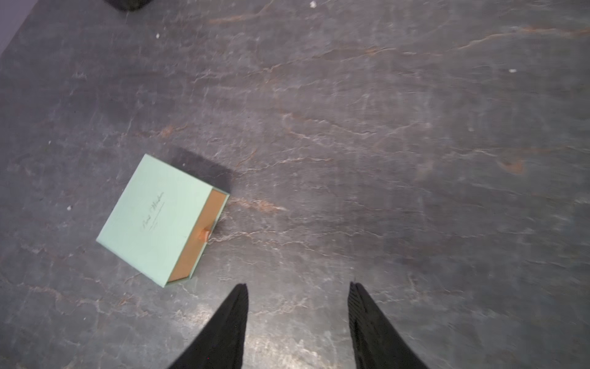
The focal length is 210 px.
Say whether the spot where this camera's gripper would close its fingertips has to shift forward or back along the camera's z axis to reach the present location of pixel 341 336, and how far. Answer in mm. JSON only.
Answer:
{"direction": "forward", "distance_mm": 83}

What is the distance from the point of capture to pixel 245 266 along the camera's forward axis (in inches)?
8.11

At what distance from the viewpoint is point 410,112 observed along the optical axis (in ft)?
0.703

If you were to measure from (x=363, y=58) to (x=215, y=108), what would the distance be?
18.4 cm

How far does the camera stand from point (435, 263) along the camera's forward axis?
0.179 m

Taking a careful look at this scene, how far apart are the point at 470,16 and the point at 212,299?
392 mm

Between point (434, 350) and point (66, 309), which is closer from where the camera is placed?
point (434, 350)

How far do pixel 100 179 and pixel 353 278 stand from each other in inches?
12.64

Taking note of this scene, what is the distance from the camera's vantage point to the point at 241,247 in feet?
0.691

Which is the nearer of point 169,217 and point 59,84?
point 169,217

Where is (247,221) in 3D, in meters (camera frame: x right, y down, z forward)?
(-0.051, 0.040, 0.216)

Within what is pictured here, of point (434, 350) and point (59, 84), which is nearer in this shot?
point (434, 350)

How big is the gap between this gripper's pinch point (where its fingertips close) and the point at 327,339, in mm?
118

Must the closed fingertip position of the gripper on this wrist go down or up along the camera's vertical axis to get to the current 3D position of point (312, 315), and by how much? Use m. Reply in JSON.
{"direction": "down", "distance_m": 0.063}

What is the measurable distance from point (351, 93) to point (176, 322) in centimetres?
28.6

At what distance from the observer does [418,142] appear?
0.676 ft

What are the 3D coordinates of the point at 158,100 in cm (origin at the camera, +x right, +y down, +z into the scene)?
(-18.5, -9.9, 27.7)

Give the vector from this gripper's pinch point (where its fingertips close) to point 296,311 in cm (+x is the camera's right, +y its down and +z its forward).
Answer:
(-0.1, 6.1, 9.4)

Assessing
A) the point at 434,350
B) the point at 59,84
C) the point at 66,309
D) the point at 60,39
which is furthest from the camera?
the point at 60,39

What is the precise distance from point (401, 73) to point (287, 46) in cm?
13.9

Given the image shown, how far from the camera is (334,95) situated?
9.20 inches

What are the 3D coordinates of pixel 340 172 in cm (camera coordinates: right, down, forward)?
(4.5, -0.7, 21.2)

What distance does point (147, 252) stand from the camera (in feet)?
0.615

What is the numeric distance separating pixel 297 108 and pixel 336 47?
0.086 m

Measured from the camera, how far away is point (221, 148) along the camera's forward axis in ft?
0.796

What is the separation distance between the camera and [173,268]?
18.0 centimetres

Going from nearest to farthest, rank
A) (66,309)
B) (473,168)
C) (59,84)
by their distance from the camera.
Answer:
(473,168), (66,309), (59,84)
